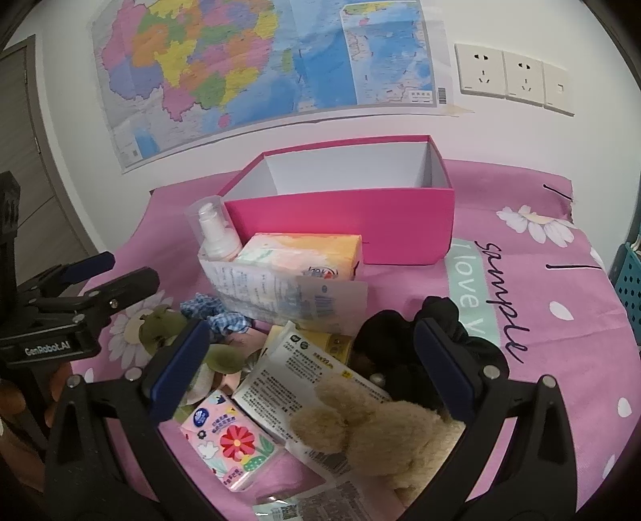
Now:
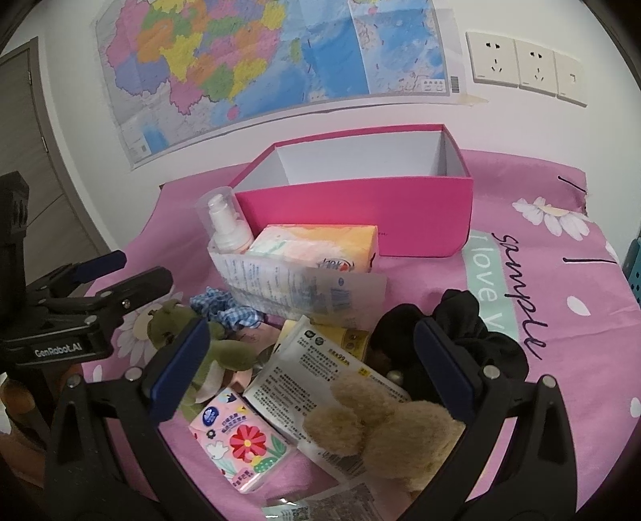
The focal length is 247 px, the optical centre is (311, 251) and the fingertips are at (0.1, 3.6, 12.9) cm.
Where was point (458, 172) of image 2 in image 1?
[442, 183]
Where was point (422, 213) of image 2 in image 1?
[404, 223]
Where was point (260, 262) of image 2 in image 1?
[248, 269]
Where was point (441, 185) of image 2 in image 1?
[424, 196]
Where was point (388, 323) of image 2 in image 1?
[373, 328]
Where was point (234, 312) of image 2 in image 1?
[223, 318]
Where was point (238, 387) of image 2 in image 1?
[228, 390]
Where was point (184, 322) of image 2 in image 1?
[179, 325]
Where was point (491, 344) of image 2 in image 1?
[470, 348]
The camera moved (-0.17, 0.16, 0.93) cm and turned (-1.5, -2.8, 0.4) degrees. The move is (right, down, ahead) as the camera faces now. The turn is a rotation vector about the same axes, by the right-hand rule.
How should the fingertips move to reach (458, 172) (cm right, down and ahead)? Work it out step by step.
In image 1: (442, 183)
Lens distortion: too large to triangulate
Estimated depth ≈ 22.6 cm
Right of the camera ≈ 16.2 cm
Down from the camera ≈ -8.7 cm
Offset = (right, down, depth) - fingertips = (16.2, -8.7, 22.6) - (0.1, 3.6, 12.9) = (16.1, -12.3, 9.7) cm
If I closed now, would that point be between the fingertips? no
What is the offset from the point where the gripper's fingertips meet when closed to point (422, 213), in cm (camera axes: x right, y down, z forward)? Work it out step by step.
In image 1: (404, 223)
Lens distortion: small
Corrected for the turn = (404, 223) rotated by (1.5, 2.8, -0.4) degrees = (418, 215)
Disparity in x = 418 - 422 = -4 px, too small to triangulate
Estimated depth ≈ 21.1 cm
Right of the camera ≈ 10.2 cm
Down from the camera ≈ -3.5 cm
Offset = (right, down, depth) - fingertips = (10.2, -3.5, 21.1) - (0.1, 3.6, 12.9) = (10.1, -7.1, 8.2) cm
If I closed now, would that point be between the fingertips? no
